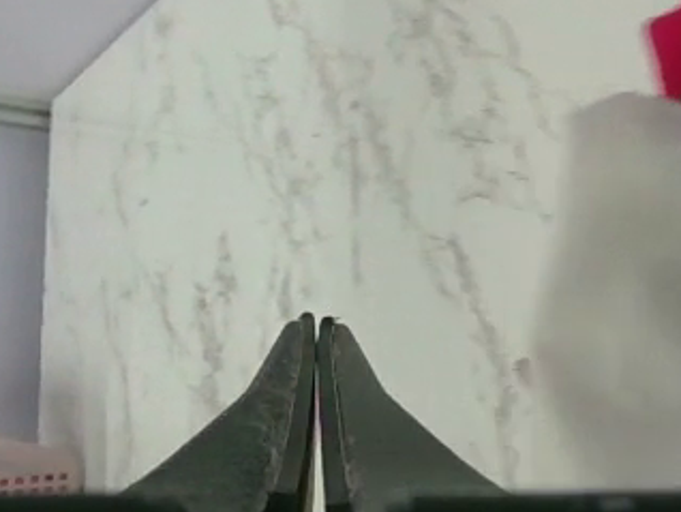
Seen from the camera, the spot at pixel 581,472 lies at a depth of 166 mm.
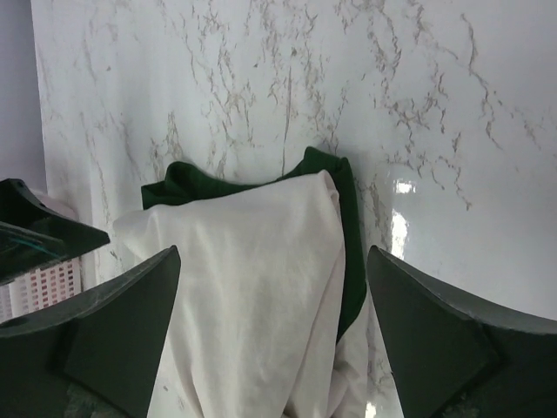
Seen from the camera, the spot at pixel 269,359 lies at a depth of 190 mm.
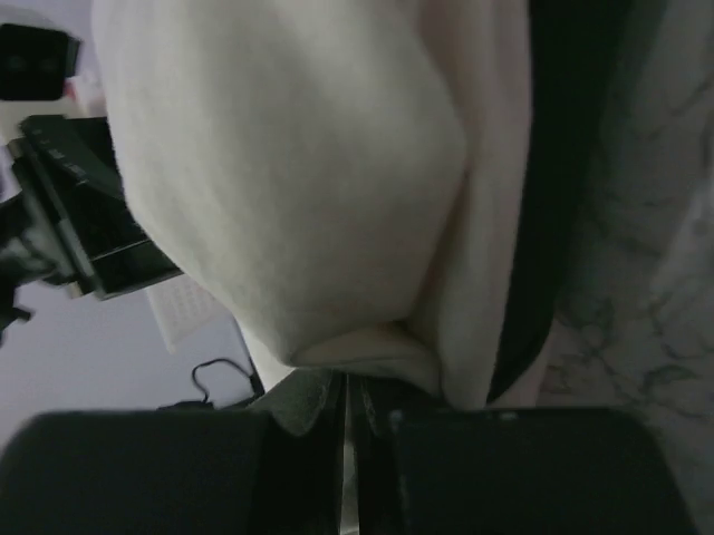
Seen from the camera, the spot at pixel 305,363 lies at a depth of 87 mm.
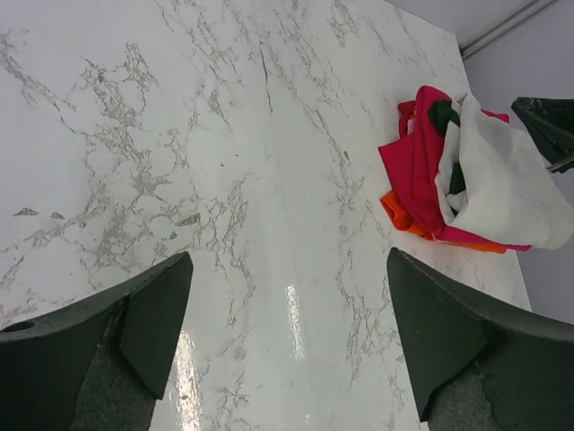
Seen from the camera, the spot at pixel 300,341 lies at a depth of 370 mm.
